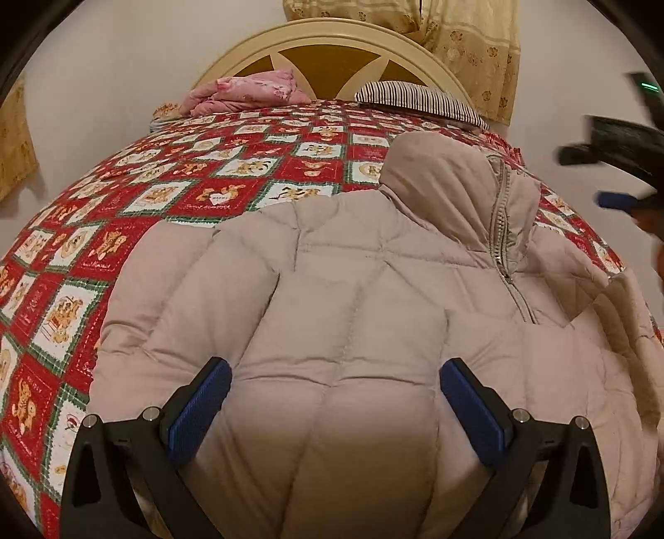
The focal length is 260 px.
Next, the distance between the spot at pixel (510, 165) and the spot at pixel (379, 109). Use m.
~0.617 meters
Which of the spot at pixel (379, 109) and the spot at pixel (261, 142) is at the front, depth-wise?
Going with the spot at pixel (261, 142).
camera to the spot at pixel (384, 307) distance pls
Use m.
0.123 meters.
